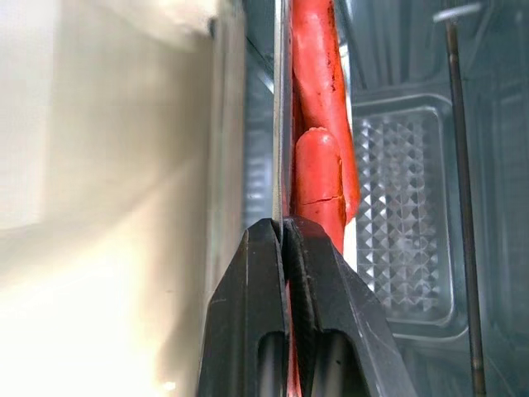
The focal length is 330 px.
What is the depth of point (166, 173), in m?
0.215
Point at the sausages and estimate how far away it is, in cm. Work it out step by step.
Pixel: (318, 165)
Edges: (293, 190), (342, 190)
Size in the image = 342 - 293 = 49 px
True size ≈ 1.6 cm
Distance from the camera = focal length * true size / size in the image = 330 * 1.6 / 49 = 10.8 cm
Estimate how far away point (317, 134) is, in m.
0.105
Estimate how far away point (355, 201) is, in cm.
11.5
